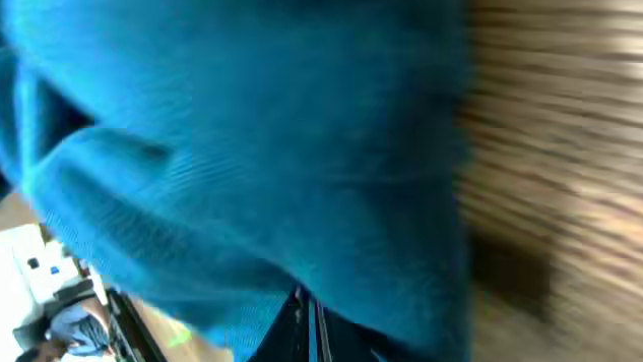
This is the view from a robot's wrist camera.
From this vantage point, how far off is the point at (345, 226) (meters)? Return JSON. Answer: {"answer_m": 0.075}
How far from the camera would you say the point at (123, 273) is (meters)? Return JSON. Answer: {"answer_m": 0.109}
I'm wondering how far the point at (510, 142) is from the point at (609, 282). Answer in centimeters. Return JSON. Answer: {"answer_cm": 3.1}
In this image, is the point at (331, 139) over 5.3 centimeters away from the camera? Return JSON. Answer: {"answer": true}
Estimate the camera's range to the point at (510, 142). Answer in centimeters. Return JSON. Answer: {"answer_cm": 6.6}
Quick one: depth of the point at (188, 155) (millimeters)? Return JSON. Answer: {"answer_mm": 85}
